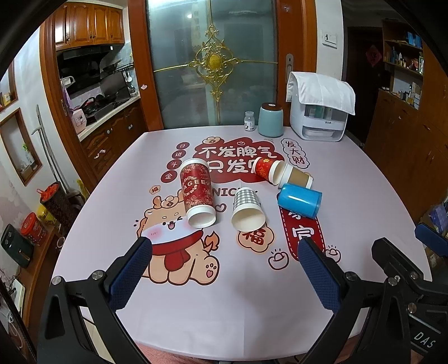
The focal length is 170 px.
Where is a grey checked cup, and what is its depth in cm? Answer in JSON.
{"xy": [247, 209], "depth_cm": 33.9}
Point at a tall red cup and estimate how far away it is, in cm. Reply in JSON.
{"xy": [197, 195], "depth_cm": 37.0}
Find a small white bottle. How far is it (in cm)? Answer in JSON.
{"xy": [249, 120], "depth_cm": 72.3}
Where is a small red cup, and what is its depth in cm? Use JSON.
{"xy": [265, 170], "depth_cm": 46.2}
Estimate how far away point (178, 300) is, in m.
0.27
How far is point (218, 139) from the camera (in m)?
0.71
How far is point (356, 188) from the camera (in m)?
0.45
